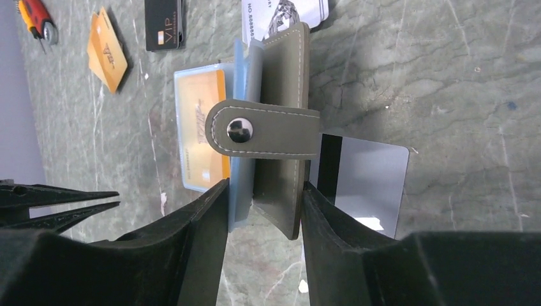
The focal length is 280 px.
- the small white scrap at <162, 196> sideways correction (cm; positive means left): 11.4
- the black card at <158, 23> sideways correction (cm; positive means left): 9.8
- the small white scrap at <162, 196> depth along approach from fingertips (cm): 7.0
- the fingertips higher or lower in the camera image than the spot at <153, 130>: lower
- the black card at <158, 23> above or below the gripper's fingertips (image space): above
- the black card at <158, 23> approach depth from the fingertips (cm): 16.1
